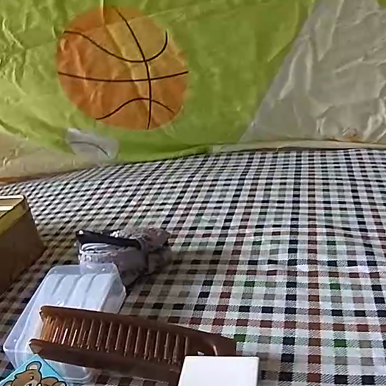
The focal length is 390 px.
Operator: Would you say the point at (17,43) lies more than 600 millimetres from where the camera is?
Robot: no
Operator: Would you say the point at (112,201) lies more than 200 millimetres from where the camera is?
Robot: yes
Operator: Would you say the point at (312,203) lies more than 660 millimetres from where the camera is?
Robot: no
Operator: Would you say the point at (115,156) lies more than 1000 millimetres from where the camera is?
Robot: no
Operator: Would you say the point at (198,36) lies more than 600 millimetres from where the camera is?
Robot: no
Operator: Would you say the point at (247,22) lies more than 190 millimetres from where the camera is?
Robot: yes
